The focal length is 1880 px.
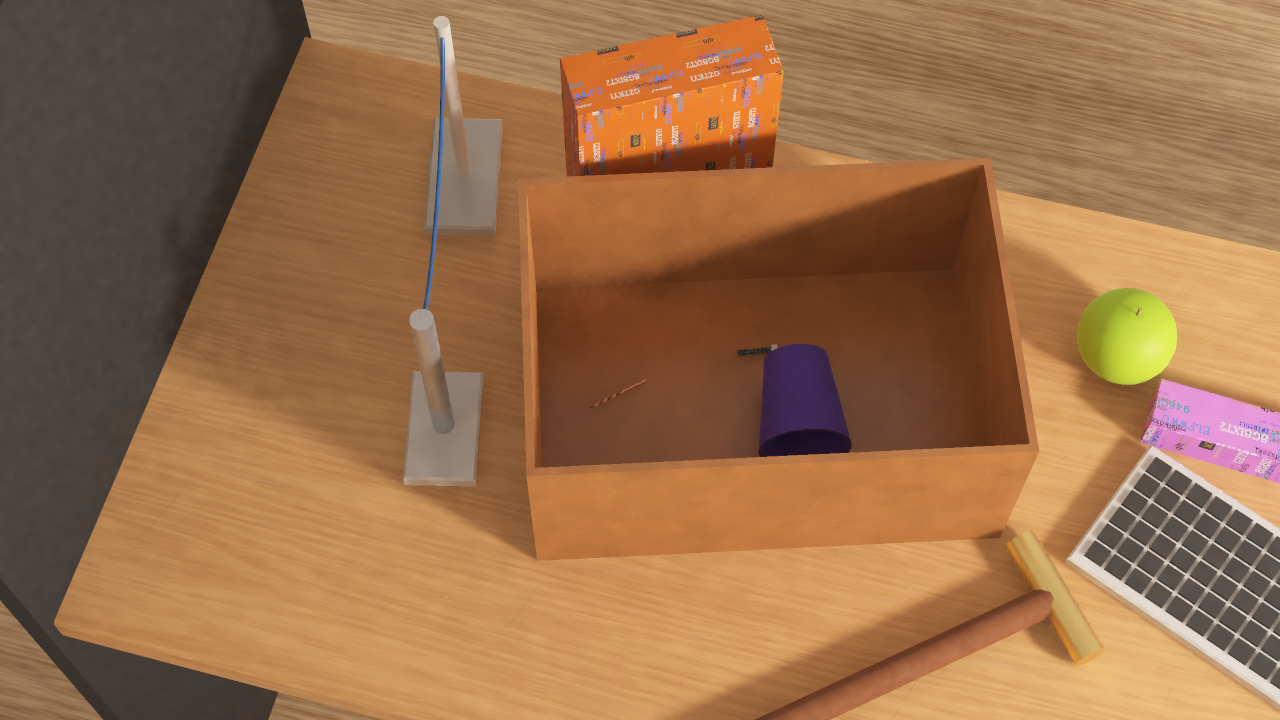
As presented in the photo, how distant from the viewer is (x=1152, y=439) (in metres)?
1.57

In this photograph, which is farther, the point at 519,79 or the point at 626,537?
the point at 519,79

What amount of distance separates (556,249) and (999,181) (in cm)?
112.4

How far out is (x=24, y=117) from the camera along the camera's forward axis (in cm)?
126.1

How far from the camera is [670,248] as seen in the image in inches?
62.98

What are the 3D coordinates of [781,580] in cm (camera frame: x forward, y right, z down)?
(152.6, 11.5, 17.9)

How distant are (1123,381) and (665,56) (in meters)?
0.47

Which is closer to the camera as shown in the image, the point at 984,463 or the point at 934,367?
the point at 984,463

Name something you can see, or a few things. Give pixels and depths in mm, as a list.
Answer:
- hammer (964, 639): 1477 mm
- box (674, 102): 1481 mm

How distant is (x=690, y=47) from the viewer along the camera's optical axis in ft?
4.90

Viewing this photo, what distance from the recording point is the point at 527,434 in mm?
1399

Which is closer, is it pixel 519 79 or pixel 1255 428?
pixel 1255 428

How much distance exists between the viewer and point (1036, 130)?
259.3 cm

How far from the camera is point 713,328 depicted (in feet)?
5.35

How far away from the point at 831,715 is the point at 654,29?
143.2 centimetres

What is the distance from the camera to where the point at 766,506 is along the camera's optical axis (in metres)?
1.46

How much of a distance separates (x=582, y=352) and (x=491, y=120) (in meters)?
0.25

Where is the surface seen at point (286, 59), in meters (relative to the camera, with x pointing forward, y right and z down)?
(1.741, -0.327, -0.278)
